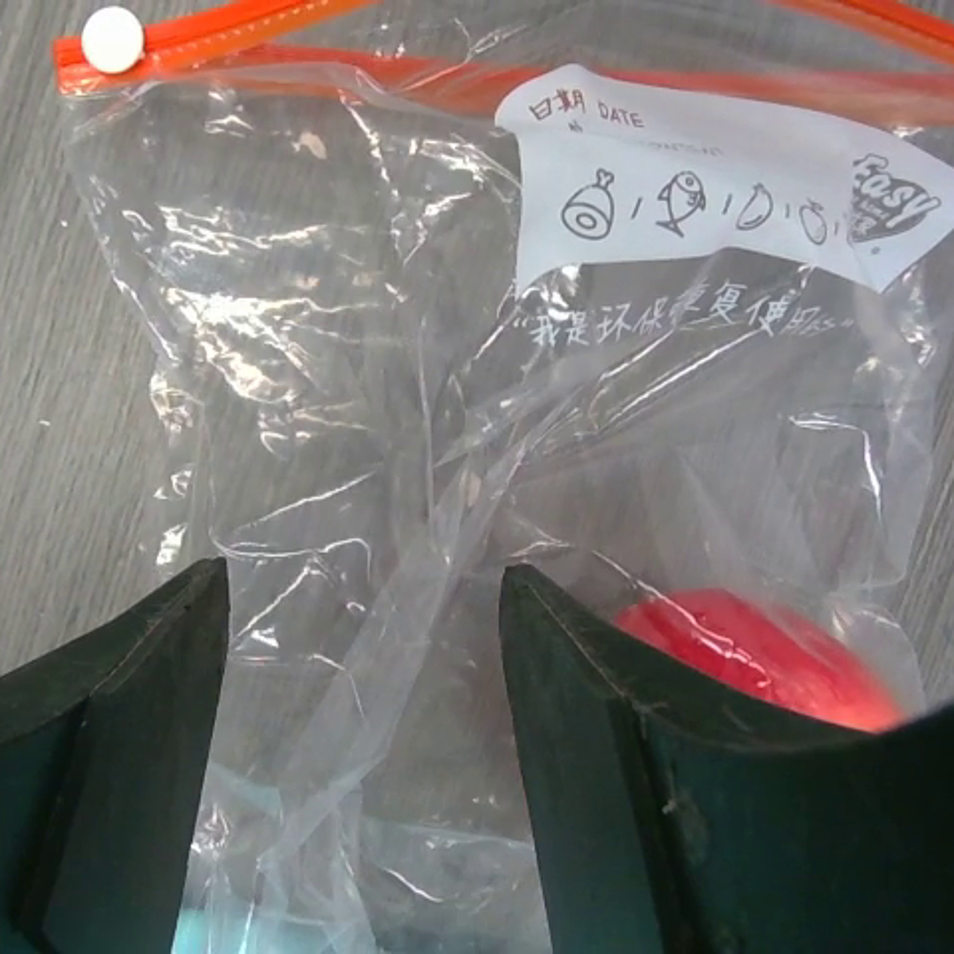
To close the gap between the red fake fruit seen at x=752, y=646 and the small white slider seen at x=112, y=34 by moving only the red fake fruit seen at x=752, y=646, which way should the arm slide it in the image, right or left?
left

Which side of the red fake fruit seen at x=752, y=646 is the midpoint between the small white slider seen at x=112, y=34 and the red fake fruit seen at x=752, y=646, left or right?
left

